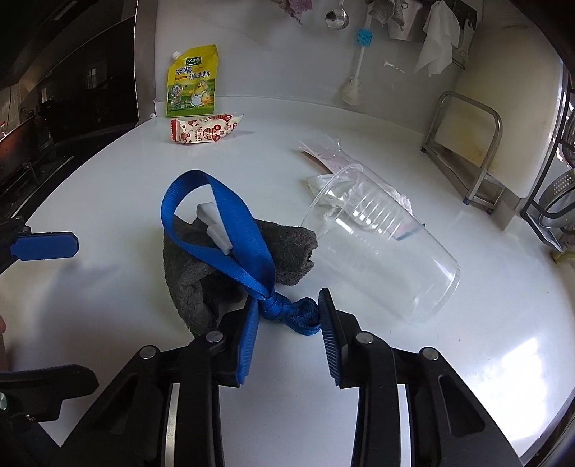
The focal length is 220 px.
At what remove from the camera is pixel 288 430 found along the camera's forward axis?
0.268 ft

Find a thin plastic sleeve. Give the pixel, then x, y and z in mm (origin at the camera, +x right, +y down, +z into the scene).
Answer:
(323, 155), at (44, -113, 259)

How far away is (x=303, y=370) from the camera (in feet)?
0.35

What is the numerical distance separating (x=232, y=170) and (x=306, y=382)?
0.22 meters

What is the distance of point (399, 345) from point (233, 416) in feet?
0.35

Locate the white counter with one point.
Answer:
[467,341]

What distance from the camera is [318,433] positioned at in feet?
0.27

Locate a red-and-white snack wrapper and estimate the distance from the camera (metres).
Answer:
(205, 133), 0.278 metres

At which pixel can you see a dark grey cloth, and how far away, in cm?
[288,252], 10.8 cm

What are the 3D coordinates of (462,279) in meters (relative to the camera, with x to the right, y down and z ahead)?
(0.166, 0.033, 0.161)

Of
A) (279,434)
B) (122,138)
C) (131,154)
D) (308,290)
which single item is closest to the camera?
(279,434)

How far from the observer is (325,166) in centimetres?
26.4

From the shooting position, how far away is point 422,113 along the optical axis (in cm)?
36.3

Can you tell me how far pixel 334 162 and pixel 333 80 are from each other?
267mm

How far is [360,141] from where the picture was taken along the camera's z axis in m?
0.36

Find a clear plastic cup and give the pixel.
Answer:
[388, 259]

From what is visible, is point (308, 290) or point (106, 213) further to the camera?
point (106, 213)

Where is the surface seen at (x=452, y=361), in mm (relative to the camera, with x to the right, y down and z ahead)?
(116, 83, 108)

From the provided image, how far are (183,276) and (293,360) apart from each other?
7.3 centimetres

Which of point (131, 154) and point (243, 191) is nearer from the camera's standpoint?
point (243, 191)

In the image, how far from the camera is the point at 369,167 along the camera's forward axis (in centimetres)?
28.6

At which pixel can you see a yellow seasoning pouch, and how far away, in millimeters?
[192, 83], 357 millimeters

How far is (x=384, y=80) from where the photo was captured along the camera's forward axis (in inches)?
13.09
